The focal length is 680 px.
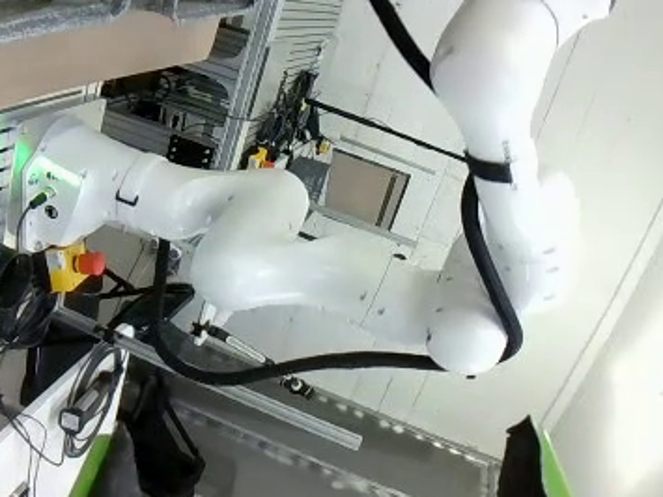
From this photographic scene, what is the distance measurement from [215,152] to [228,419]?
2121mm

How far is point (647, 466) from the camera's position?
8.267 ft

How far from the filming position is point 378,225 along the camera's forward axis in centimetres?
300.7

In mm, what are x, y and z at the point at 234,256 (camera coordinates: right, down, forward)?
(-122, 10, 847)

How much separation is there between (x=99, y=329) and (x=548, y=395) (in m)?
3.201

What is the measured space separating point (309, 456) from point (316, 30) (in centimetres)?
237.8

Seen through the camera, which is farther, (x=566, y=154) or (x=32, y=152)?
(x=566, y=154)

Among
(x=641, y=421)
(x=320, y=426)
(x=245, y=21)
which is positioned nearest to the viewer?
(x=320, y=426)

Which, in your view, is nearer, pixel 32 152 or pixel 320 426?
pixel 32 152

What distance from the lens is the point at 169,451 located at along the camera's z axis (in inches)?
108.61

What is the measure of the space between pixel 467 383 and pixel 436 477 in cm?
62.1

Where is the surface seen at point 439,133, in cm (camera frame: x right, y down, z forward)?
(59.8, -62.9, 365.0)

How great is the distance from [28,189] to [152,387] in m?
2.303

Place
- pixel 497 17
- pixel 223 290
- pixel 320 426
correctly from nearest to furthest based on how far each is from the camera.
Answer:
pixel 497 17 < pixel 223 290 < pixel 320 426

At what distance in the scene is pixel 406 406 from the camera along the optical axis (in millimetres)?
4089

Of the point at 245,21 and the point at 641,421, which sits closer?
the point at 245,21

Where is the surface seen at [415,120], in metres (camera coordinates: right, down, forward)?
(0.466, -0.702, 3.661)

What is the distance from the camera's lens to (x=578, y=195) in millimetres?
3524

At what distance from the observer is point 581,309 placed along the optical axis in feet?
11.986

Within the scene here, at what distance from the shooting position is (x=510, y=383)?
12.778ft

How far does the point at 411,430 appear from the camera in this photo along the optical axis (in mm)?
4131

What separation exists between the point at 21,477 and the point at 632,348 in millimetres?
3003

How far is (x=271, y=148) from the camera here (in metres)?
2.320
